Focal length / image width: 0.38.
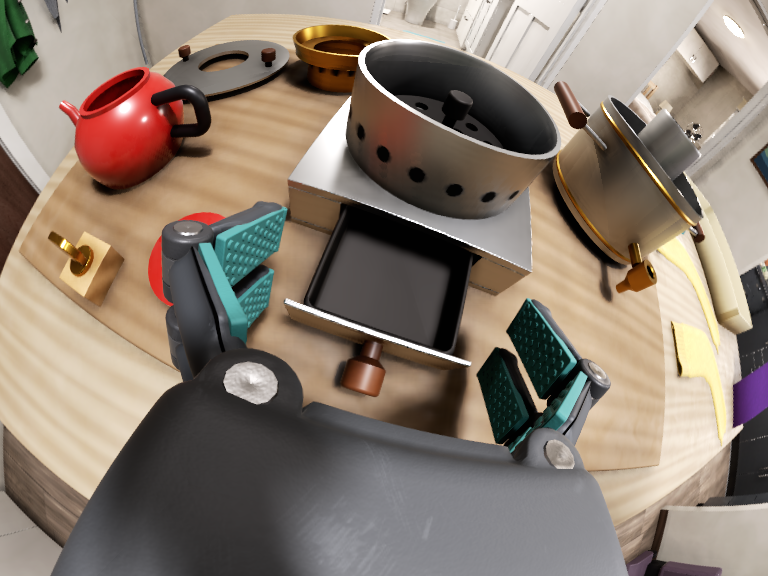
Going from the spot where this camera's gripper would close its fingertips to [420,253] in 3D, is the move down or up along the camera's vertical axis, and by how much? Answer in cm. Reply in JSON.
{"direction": "up", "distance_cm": 2.8}

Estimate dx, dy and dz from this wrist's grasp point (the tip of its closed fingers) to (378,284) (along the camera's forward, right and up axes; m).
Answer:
(0.040, -0.008, 0.008)

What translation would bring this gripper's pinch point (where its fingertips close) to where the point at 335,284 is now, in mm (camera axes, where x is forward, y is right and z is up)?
(35, -32, 8)

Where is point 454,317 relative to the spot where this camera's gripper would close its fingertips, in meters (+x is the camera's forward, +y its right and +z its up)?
(0.024, 0.033, -0.010)

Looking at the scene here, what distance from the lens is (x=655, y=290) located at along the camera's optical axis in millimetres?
263

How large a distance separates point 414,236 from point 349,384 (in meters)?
0.10

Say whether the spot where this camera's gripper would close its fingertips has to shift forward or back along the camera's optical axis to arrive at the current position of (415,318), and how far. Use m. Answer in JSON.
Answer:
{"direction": "forward", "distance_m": 0.038}

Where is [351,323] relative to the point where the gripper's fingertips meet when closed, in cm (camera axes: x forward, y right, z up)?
(0.0, -1.9, -1.0)

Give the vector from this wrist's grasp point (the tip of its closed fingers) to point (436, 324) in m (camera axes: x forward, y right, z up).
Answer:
(0.040, 0.026, -0.015)

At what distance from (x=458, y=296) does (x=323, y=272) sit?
0.246 ft

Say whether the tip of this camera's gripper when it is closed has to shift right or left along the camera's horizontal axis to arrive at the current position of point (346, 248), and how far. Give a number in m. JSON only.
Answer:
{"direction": "left", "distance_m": 0.027}

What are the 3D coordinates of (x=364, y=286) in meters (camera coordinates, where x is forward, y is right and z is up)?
(0.167, -0.011, 0.001)

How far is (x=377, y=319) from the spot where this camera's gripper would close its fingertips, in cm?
3.6

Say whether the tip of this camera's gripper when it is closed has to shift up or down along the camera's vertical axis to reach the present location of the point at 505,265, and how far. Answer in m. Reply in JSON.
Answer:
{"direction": "up", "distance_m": 0.019}

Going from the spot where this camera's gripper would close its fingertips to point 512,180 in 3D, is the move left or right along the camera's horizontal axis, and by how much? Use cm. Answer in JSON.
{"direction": "right", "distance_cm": 6.0}

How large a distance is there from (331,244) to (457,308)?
0.07 m

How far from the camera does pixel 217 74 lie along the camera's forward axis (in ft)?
0.70

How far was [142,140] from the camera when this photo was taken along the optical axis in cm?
13.5

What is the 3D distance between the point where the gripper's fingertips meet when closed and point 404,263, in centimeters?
5.3

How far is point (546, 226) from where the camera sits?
239 millimetres
